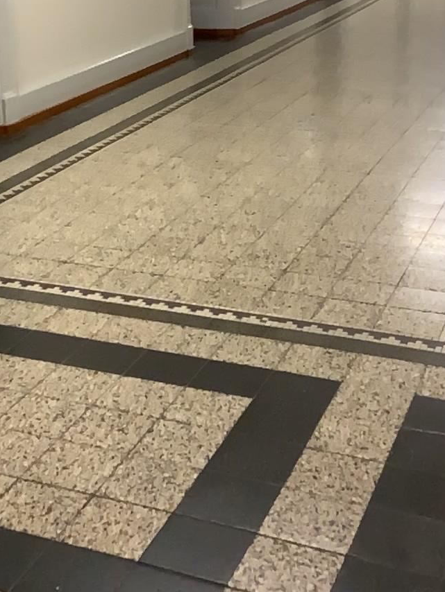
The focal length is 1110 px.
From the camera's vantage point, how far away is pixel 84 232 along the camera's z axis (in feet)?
14.7

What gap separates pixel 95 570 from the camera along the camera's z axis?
7.89 feet

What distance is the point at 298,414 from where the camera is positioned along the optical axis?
306 centimetres

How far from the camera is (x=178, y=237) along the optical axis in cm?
441

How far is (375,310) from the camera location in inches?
146

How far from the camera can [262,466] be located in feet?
9.23

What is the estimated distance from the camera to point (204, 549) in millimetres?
2488
